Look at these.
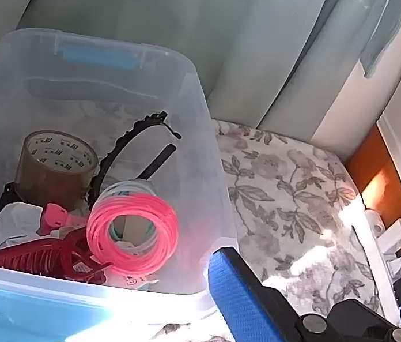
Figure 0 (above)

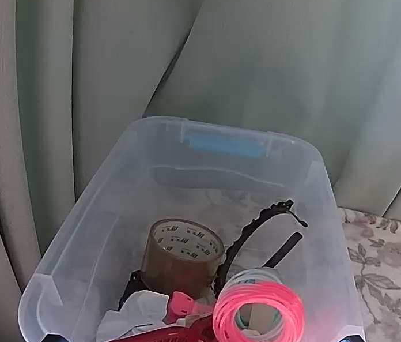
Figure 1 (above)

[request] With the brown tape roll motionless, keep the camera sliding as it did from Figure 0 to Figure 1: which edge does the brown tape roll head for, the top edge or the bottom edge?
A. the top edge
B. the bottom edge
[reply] B
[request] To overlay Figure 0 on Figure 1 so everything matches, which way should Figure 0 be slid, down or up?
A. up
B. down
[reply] B
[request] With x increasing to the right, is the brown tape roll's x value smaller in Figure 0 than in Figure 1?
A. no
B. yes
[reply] B
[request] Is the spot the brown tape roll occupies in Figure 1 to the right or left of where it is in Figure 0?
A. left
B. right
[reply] B
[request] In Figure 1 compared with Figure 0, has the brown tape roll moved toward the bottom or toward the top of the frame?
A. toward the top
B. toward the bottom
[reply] B
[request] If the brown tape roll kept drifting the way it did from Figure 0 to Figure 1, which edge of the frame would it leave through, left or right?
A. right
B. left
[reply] A
